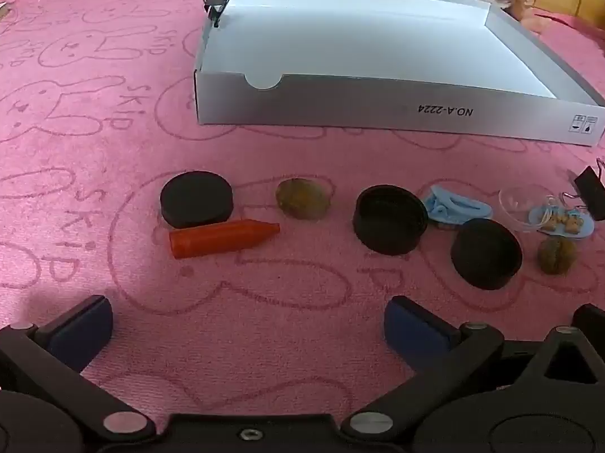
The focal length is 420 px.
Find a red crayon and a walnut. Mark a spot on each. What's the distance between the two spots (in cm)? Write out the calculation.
Red crayon: at (222, 237), depth ≈ 17.3 cm
Walnut: at (556, 256), depth ≈ 16.0 cm
Gap in the image plane ≈ 15.8 cm
Depth gap = 17.3 - 16.0 = 1.3 cm
Total distance = √(gap in the image plane² + depth gap²) = √(15.8² + 1.3²) = 15.9 cm
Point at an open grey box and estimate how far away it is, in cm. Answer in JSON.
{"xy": [399, 109], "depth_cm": 23.0}
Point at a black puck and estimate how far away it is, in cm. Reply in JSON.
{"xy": [196, 199], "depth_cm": 19.0}
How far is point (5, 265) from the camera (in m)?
0.17
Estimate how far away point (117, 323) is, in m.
0.15
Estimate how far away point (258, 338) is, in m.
0.15
